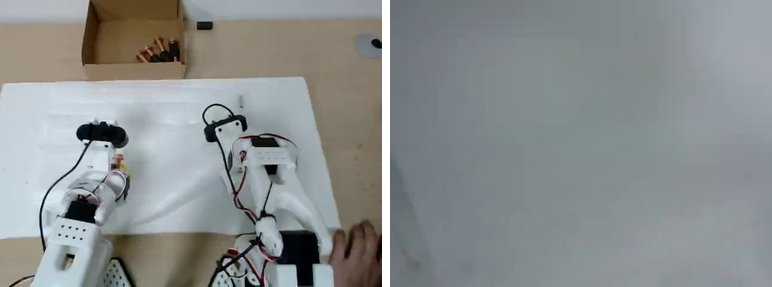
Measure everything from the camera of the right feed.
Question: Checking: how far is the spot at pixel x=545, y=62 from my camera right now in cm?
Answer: 9.0cm

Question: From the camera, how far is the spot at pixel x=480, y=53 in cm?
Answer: 8.9cm

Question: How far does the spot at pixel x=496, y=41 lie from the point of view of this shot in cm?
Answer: 8.7cm

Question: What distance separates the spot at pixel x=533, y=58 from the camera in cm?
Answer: 9.0cm

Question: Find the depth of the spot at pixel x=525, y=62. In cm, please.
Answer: 9.0cm

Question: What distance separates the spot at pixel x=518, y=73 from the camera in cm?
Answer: 9.2cm

